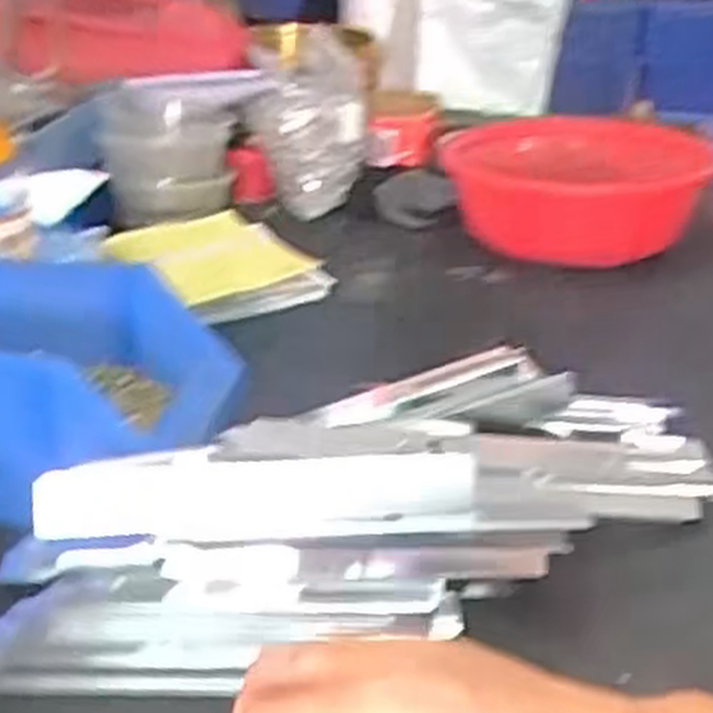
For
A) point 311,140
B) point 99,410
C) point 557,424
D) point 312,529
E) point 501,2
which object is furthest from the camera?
point 501,2

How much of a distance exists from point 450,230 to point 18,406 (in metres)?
0.61

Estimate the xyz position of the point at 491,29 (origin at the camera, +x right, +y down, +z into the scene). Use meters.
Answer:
(0.201, -0.488, 1.526)

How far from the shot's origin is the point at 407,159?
1.23 meters

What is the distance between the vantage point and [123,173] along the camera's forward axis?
0.97 meters

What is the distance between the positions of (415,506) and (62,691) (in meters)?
0.19

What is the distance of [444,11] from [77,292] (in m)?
1.00

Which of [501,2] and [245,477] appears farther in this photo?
[501,2]

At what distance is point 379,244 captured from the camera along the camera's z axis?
1012 millimetres

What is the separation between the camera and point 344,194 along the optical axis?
1.10 metres

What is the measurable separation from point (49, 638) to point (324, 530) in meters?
0.14

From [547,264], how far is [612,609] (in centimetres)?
48.8

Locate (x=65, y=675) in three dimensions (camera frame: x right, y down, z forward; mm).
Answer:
(-135, 149, 463)

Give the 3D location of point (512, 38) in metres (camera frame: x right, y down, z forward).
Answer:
(0.237, -0.483, 1.553)

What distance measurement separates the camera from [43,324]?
0.66 meters

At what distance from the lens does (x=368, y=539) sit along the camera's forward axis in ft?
1.61

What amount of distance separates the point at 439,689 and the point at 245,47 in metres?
0.91

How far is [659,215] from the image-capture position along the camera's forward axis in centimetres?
92.1

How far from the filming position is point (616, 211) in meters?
0.90

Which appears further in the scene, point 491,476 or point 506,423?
point 506,423

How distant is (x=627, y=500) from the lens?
556 millimetres

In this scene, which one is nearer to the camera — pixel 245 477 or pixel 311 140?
pixel 245 477

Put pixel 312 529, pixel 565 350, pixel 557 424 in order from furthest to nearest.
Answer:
pixel 565 350 > pixel 557 424 > pixel 312 529
